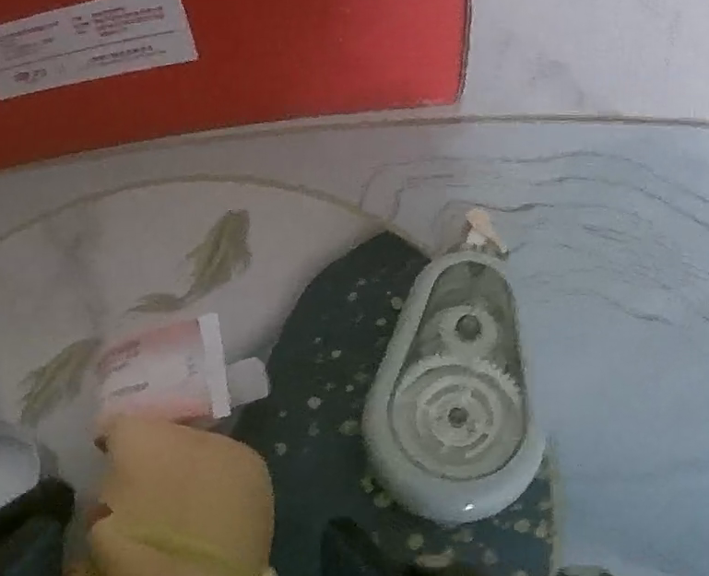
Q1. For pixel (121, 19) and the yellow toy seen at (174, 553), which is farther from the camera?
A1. Pixel (121, 19).

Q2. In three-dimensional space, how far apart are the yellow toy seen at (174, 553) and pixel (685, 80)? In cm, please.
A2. 29.3 centimetres.

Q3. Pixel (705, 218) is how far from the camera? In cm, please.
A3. 24.0 centimetres.

